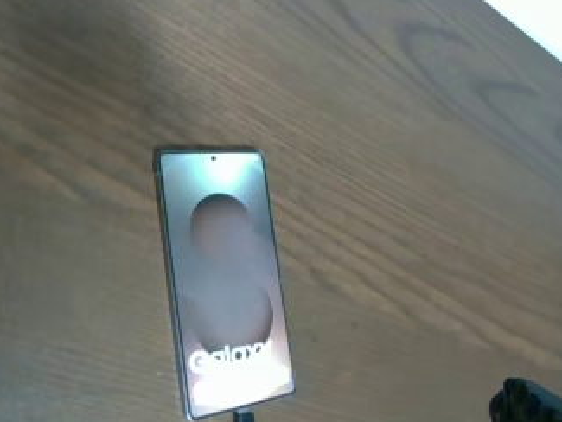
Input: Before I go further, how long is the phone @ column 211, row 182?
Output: 16.2 cm
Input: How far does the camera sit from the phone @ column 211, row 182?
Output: 36.0 cm
